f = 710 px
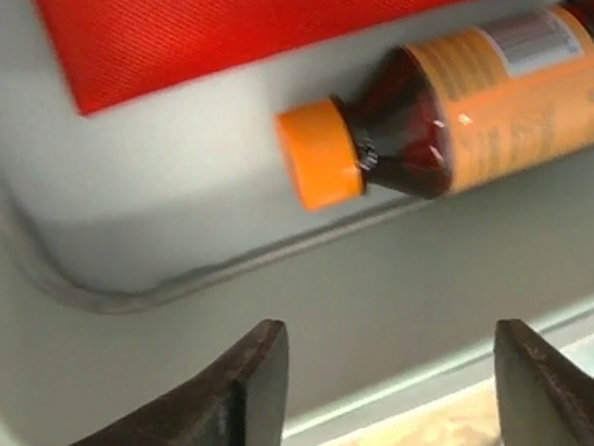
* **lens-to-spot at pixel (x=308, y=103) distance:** 8 inches
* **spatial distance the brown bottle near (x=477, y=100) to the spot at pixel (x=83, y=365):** 5 inches
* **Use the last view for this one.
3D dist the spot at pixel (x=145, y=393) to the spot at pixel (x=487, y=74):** 5 inches
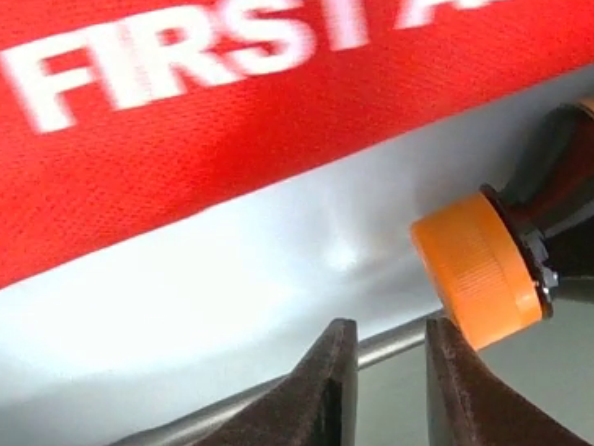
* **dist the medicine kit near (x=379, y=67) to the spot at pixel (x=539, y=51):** 1 inch
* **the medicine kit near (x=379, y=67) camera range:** 4 inches
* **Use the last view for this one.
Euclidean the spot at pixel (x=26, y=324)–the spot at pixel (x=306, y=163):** 3 inches
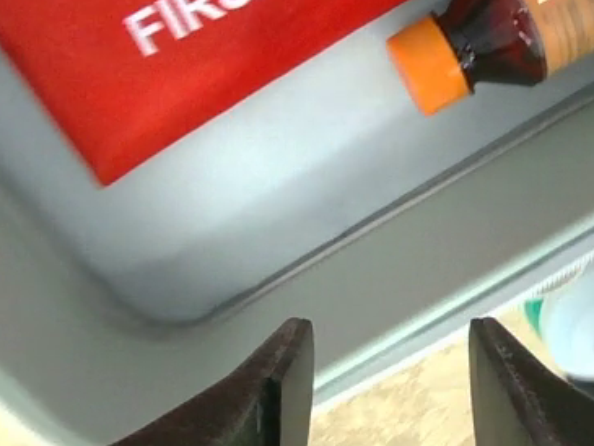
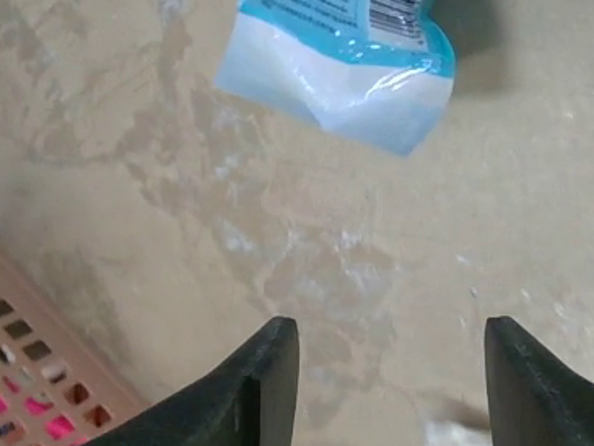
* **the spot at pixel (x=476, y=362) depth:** 10 inches
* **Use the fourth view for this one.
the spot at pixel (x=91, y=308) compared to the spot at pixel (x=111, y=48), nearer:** the spot at pixel (x=111, y=48)
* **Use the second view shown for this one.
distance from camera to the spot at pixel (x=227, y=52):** 4 inches
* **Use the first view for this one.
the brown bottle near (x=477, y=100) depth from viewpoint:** 7 inches
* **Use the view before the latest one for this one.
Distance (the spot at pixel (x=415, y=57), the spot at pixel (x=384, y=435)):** 7 inches
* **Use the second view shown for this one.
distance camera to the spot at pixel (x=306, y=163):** 5 inches
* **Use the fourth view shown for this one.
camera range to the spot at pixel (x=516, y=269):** 9 inches
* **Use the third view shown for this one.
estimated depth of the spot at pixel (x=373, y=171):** 10 inches
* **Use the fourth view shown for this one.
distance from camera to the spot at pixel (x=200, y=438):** 3 inches
